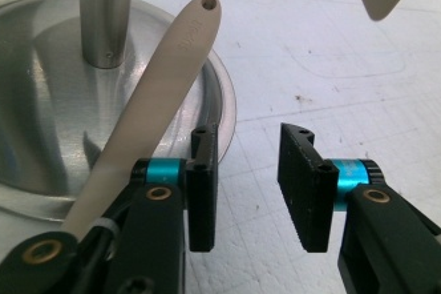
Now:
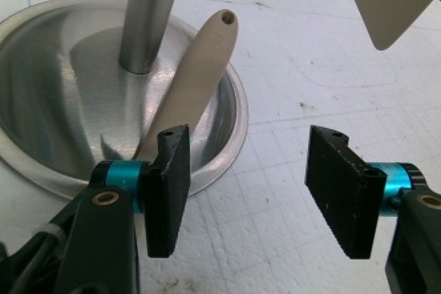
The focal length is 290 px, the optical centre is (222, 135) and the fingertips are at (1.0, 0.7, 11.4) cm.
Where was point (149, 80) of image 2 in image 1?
[119, 75]
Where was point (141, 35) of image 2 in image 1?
[100, 22]
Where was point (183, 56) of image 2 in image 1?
[158, 47]
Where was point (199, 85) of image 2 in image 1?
[175, 79]
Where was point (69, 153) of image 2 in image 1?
[39, 167]
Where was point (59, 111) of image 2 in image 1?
[21, 115]
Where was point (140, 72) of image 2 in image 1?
[105, 66]
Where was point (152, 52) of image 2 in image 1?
[117, 43]
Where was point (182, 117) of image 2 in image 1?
[154, 116]
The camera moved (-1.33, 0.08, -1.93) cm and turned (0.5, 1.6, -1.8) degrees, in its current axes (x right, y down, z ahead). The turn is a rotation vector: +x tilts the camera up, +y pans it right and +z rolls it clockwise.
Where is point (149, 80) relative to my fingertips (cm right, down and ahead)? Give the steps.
Match in image 1: (119, 75)
Lens distortion: small
Corrected for the turn = (119, 75) rotated by (-0.5, -1.6, 1.8) degrees = (112, 74)
Disparity in x = 112 - 149 = -37 px
Pixels from centre = 112 - 222 = -110 px
Depth = (focal length · move right - pixels from centre · move ahead) / disparity = (290 · (-1.33) - (-110) · (-1.93)) / (-37) = (-385.7 - 212.3) / (-37) = -598 / (-37) = 16.2 cm
Right of the camera = (x - centre x) · depth / focal length = (149 - 222) · 16.2 / 290 = -4.1 cm
Down from the camera = (y - centre y) · depth / focal length = (80 - 135) · 16.2 / 290 = -3.1 cm
From the fingertips = (right, down, depth) - fingertips = (-4.1, -3.1, 16.2) - (1.0, 0.7, 11.4) = (-5.1, -3.8, 4.8) cm
Between the fingers? no
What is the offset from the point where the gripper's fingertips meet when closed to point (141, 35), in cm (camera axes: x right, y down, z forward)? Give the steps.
Match in image 1: (100, 22)
Lens distortion: small
Corrected for the turn = (100, 22) rotated by (-0.5, -1.6, 1.8) degrees = (94, 20)
Disparity in x = 94 - 141 = -47 px
Pixels from centre = 94 - 222 = -128 px
Depth = (focal length · move right - pixels from centre · move ahead) / disparity = (290 · (-1.33) - (-128) · (-1.93)) / (-47) = (-385.7 - 247.04) / (-47) = -632.74 / (-47) = 13.5 cm
Right of the camera = (x - centre x) · depth / focal length = (141 - 222) · 13.5 / 290 = -3.8 cm
Down from the camera = (y - centre y) · depth / focal length = (35 - 135) · 13.5 / 290 = -4.7 cm
From the fingertips = (right, down, depth) - fingertips = (-3.8, -4.7, 13.5) - (1.0, 0.7, 11.4) = (-4.8, -5.4, 2.1) cm
Between the fingers? no
